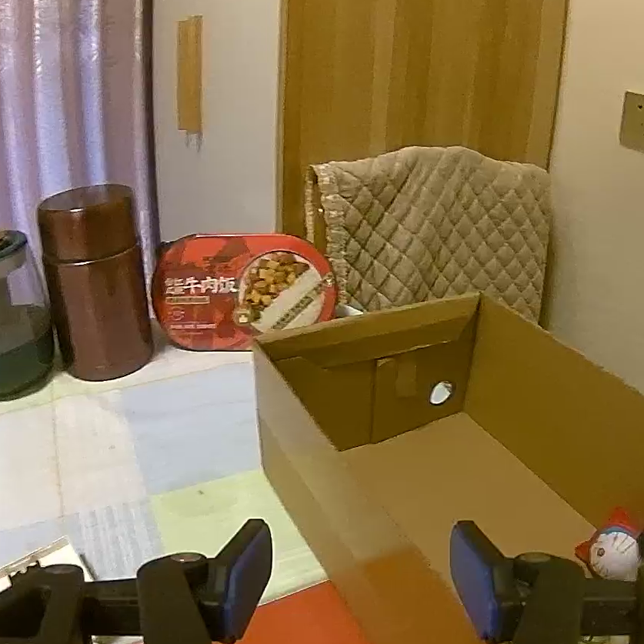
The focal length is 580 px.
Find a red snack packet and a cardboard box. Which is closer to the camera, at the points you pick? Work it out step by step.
Red snack packet: at (221, 290), depth: about 61.4 cm
Cardboard box: at (529, 442), depth: about 48.6 cm
Compare the depths: 48.6 < 61.4
Closer to the camera: cardboard box
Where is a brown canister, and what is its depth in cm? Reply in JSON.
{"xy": [89, 235], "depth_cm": 50.5}
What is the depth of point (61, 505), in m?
0.423
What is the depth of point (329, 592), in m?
0.380
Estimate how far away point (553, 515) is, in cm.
44.8
